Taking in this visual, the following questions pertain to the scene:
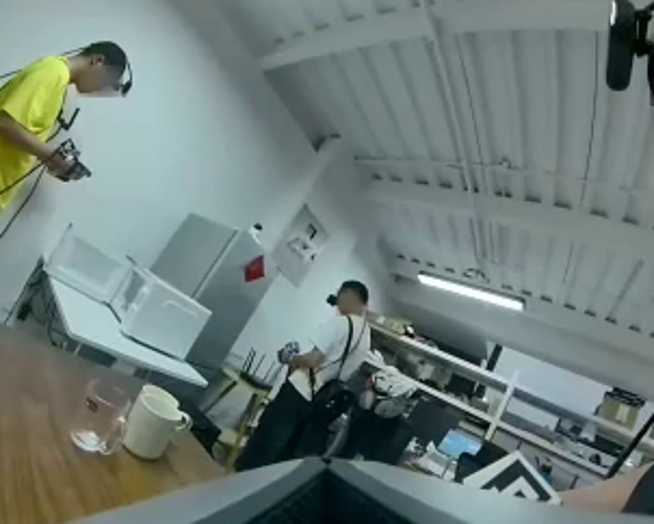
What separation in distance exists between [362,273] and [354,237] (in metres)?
0.703

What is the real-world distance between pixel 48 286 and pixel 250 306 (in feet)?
4.041

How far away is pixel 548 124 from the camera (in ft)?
5.579

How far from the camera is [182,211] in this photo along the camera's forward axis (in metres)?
2.098

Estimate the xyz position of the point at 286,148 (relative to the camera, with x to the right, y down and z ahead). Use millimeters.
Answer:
(-335, -966, 2685)

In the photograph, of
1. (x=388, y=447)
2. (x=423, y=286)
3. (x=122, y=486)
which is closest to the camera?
(x=122, y=486)

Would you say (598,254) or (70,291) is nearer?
(70,291)

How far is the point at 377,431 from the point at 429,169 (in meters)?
2.132

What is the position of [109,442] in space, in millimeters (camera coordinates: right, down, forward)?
(-363, 293, 425)

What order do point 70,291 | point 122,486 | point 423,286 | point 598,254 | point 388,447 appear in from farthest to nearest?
1. point 423,286
2. point 598,254
3. point 388,447
4. point 70,291
5. point 122,486

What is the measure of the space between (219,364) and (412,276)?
9.827 feet

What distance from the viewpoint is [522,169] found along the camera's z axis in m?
2.093

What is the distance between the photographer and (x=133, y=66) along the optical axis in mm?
1657

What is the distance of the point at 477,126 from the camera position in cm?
203.2

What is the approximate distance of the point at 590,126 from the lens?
1533 mm

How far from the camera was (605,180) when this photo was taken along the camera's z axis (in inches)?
67.93

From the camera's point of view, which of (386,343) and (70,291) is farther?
(386,343)

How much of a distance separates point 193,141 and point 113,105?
0.569 m

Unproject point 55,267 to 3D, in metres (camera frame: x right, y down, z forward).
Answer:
(-1.189, -0.003, 1.175)

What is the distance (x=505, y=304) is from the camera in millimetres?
2863

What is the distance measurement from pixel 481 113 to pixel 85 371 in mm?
2401

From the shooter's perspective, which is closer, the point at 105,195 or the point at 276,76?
the point at 105,195

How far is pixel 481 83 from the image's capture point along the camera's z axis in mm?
1765
